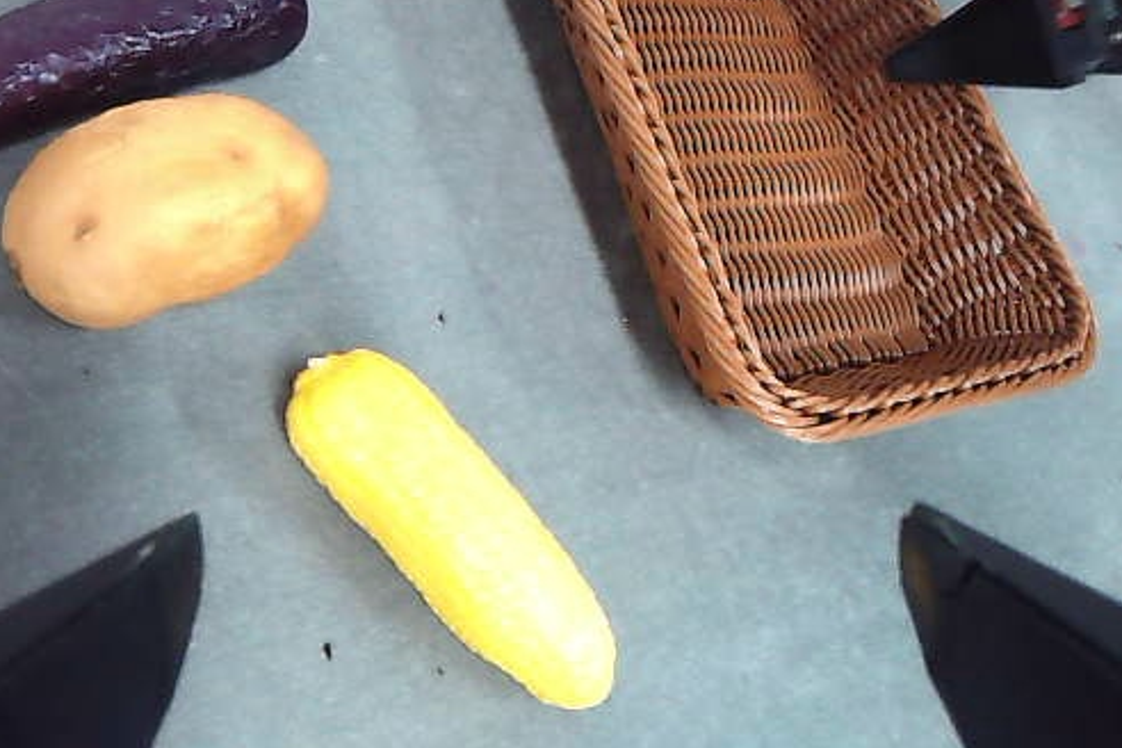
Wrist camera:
the yellow corn cob measured length (m) = 0.138
est. length of the potato (m) = 0.092
front-most of the dark speckled table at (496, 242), the purple eggplant = purple eggplant
distance between the yellow corn cob at (452, 521) and the dark speckled table (m) = 0.135
the potato at (163, 206)–the wicker basket at (767, 379) distance (m) = 0.195
the yellow corn cob span across (m) = 0.041
width (the potato) (m) = 0.060
range to the yellow corn cob (m) = 0.303
